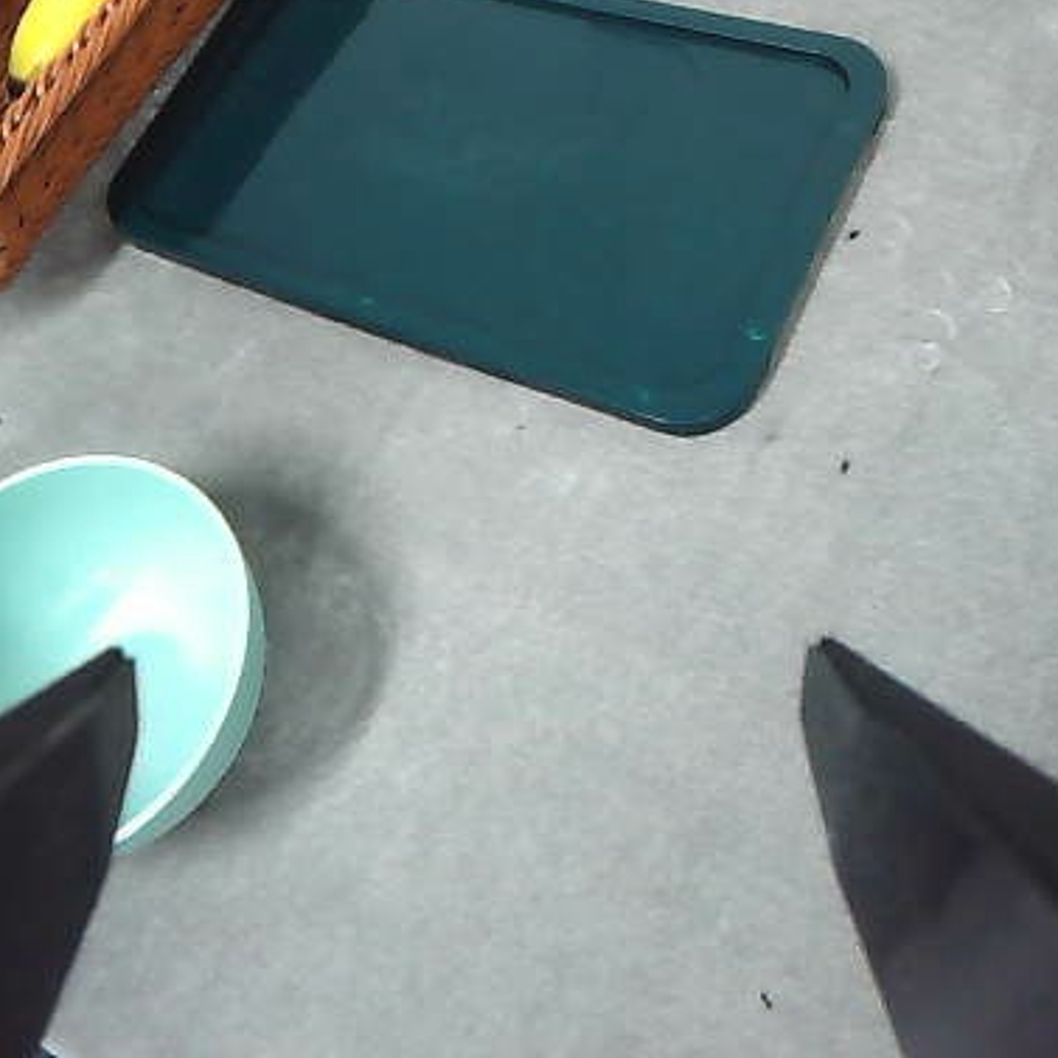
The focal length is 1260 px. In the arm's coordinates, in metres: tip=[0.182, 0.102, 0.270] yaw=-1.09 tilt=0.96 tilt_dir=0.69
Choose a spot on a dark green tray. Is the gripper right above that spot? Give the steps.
Dark green tray: pixel (503, 175)
Where the gripper would land: (730, 993)
Error right in the picture ≈ -0.052 m
Error up in the picture ≈ 0.270 m
Picture right, in the arm's axes = (cos(yaw), sin(yaw)) = (cos(-1.09), sin(-1.09)) = (0.462, -0.887)
Picture up, in the arm's axes = (-sin(yaw), cos(yaw)) = (0.887, 0.462)
Move = error right · picture right + error up · picture up = -0.052 · (0.462, -0.887) + 0.270 · (0.887, 0.462) = (0.215, 0.171) m
Target = tip + move = (0.182, 0.102) + (0.215, 0.171) = (0.397, 0.273) m
Length of the move = √(0.215² + 0.171²) = 0.275 m
Lined up (within 0.02 m)? 0.275 ≥ 0.02, so no
